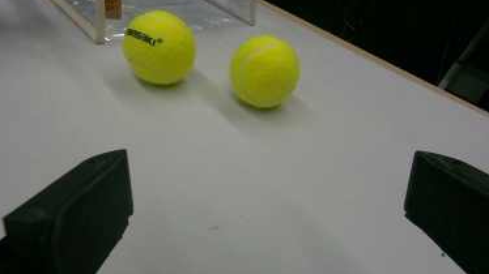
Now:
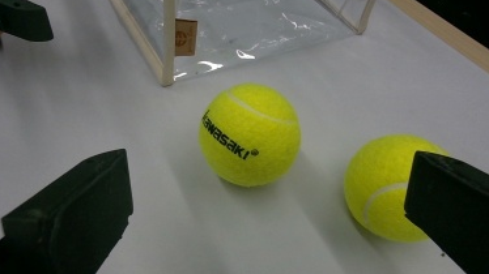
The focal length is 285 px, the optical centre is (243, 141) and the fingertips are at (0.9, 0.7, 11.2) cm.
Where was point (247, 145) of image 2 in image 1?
[154, 35]
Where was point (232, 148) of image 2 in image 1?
[144, 39]
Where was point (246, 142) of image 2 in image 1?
[153, 33]
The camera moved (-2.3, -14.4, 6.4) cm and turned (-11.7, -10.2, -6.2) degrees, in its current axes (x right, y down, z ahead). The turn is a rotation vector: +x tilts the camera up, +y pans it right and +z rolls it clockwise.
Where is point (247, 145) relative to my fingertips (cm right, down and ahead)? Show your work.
Match in image 1: (154, 35)
Lens distortion: small
Without the rotation = (154, 35) rotated by (11.7, 10.2, 6.2) degrees = (217, -39)
Parallax in y = -39 - 145 = -184 px
Pixels from centre = -39 - 141 = -180 px
Depth = (focal length · move down - pixels from centre · move ahead) / parallax = (285 · (-14.4) - (-180) · 6.4) / (-184) = (-4104 - (-1152)) / (-184) = -2952 / (-184) = 16.0 cm
Right of the camera = (x - centre x) · depth / focal length = (247 - 243) · 16.0 / 285 = 0.2 cm
Down from the camera = (y - centre y) · depth / focal length = (145 - 141) · 16.0 / 285 = 0.2 cm
Offset = (right, down, depth) - fingertips = (0.2, 0.2, 16.0) - (0.9, 0.7, 11.2) = (-0.7, -0.5, 4.8) cm
Would the fingertips close on that exact spot? no
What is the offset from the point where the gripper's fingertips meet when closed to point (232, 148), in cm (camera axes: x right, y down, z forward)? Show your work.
Match in image 1: (144, 39)
Lens distortion: small
Without the rotation = (144, 39) rotated by (11.7, 10.2, 6.2) degrees = (206, -35)
Parallax in y = -35 - 148 = -183 px
Pixels from centre = -35 - 141 = -176 px
Depth = (focal length · move down - pixels from centre · move ahead) / parallax = (285 · (-14.4) - (-176) · 6.4) / (-183) = (-4104 - (-1126.4)) / (-183) = -2977.6 / (-183) = 16.3 cm
Right of the camera = (x - centre x) · depth / focal length = (232 - 243) · 16.3 / 285 = -0.6 cm
Down from the camera = (y - centre y) · depth / focal length = (148 - 141) · 16.3 / 285 = 0.4 cm
Offset = (right, down, depth) - fingertips = (-0.6, 0.4, 16.3) - (0.9, 0.7, 11.2) = (-1.5, -0.3, 5.1) cm
Would the fingertips close on that exact spot? no
